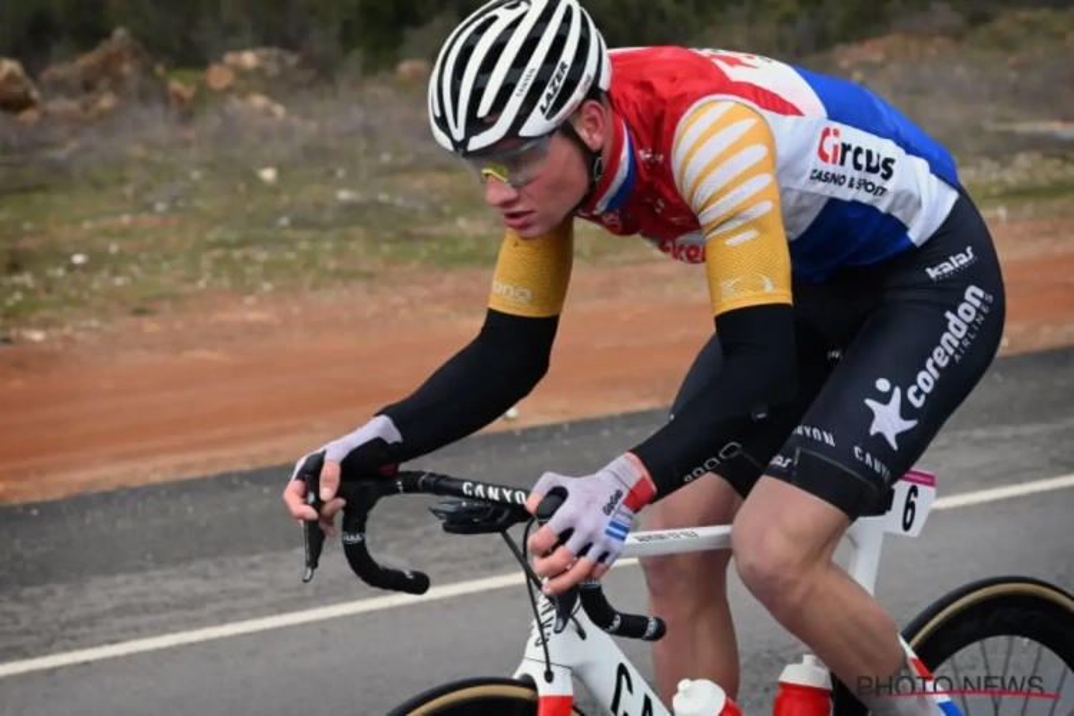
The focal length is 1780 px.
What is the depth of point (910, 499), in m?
3.83
